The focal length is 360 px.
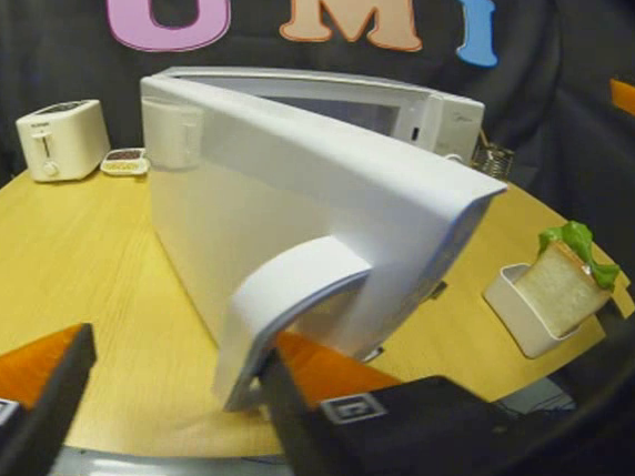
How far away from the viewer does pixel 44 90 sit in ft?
1.764

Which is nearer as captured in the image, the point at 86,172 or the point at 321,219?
the point at 321,219

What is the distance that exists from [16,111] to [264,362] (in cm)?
84.9

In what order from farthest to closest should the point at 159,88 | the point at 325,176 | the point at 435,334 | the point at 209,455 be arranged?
the point at 435,334
the point at 159,88
the point at 209,455
the point at 325,176

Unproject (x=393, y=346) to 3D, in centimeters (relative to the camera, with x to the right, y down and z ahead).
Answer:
(8.1, 11.5, 32.5)

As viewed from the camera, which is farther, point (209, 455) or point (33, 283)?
point (33, 283)

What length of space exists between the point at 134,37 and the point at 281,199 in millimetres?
692

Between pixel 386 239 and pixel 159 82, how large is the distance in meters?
0.259

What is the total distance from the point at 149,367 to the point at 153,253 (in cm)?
17.8

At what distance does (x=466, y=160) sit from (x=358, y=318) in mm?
427

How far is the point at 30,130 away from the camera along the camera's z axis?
424mm

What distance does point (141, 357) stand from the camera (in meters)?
0.248

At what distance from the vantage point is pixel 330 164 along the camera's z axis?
4.85 inches

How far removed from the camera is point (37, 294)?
0.270 meters

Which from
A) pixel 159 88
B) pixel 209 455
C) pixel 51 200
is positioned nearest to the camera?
pixel 209 455

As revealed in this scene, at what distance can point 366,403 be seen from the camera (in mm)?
88

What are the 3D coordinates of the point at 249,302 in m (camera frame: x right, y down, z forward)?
(-0.022, 0.025, 0.118)

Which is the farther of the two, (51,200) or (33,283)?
(51,200)

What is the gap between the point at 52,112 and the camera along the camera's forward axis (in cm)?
46.8

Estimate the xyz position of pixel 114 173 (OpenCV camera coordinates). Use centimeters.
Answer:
(-36.1, -13.2, 55.0)

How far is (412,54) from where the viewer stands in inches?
29.94

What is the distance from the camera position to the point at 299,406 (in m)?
0.091

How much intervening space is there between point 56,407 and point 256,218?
0.131 metres
